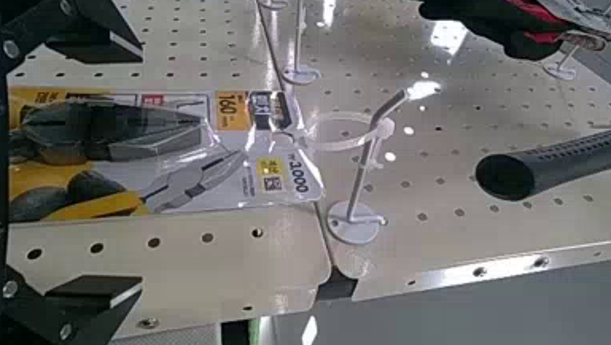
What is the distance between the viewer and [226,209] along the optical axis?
124 mm

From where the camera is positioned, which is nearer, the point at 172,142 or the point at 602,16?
the point at 172,142

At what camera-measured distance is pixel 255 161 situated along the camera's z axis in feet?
0.46

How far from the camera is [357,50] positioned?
38.6 cm

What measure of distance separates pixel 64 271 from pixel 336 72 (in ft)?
0.91

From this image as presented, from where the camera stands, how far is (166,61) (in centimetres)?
31.8

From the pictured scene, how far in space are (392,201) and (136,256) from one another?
161 millimetres

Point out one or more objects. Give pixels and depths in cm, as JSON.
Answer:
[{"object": "yellow pliers", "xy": [123, 153], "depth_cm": 12.5}]

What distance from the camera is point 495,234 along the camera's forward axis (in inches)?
9.00

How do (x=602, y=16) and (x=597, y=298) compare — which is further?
(x=597, y=298)

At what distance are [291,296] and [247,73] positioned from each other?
216mm

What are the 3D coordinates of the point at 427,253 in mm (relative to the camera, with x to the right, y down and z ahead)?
(74, 50, 211)

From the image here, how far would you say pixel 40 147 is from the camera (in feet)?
0.38

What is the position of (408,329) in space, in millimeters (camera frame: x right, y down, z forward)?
(243, 374, 816)

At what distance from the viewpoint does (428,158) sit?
0.895ft

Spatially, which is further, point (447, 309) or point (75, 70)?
point (447, 309)

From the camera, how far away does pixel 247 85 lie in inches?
12.16

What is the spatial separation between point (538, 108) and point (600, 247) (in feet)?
0.54
